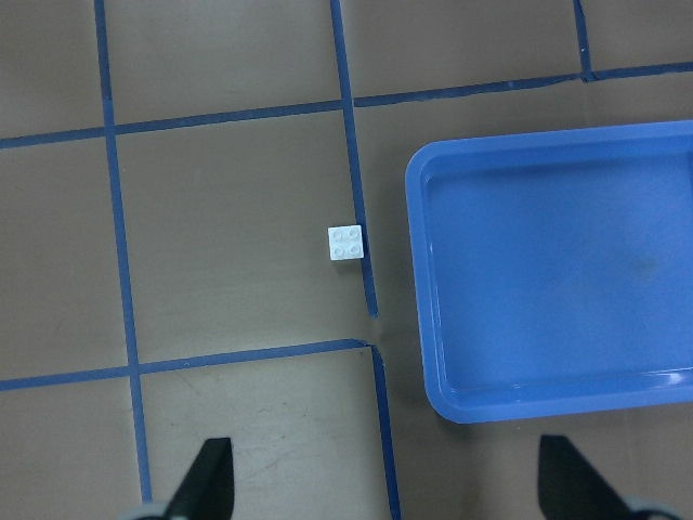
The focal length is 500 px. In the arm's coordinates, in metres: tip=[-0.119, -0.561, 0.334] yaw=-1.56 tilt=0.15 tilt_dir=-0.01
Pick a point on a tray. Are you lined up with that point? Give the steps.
Tray: at (552, 237)
Spot straight below the gripper: (361, 333)
Offset right in the picture: about 0.193 m
Offset up in the picture: about 0.094 m
Picture right, in the arm's axes = (cos(yaw), sin(yaw)) = (cos(-1.56), sin(-1.56)) = (0.011, -1.000)
Picture up, in the arm's axes = (-sin(yaw), cos(yaw)) = (1.000, 0.011)
Move = offset right * picture right + offset up * picture up = 0.193 * (0.011, -1.000) + 0.094 * (1.000, 0.011) = (0.096, -0.192) m
Target = tip + move = (-0.119, -0.561) + (0.096, -0.192) = (-0.023, -0.753) m
Distance to move = sqrt(0.096^2 + (-0.192)^2) = 0.215 m
Lined up (within 0.02 m)? 0.215 >= 0.02, so no
